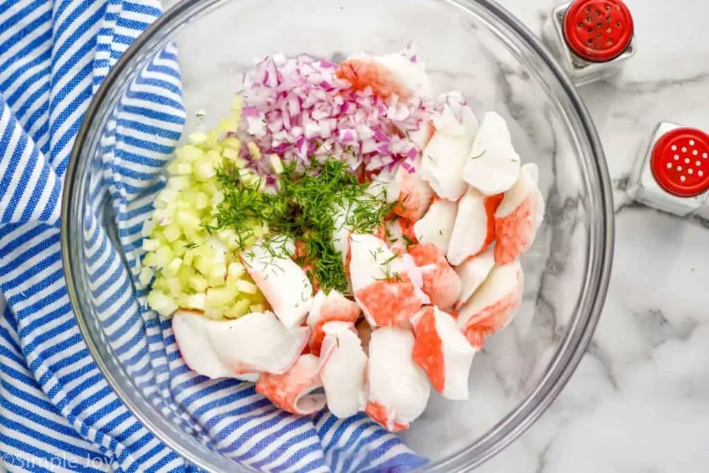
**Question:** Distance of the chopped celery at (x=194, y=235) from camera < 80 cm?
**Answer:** yep

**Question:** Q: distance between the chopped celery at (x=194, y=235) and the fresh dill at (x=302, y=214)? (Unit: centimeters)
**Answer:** 5.7 cm

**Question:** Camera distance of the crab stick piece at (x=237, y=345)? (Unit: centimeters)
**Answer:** 58.5 cm

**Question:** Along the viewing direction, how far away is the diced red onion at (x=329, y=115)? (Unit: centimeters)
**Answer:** 60.4 cm

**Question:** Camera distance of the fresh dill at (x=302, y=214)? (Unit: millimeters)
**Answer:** 600 mm

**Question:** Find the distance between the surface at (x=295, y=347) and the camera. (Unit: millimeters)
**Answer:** 590 mm

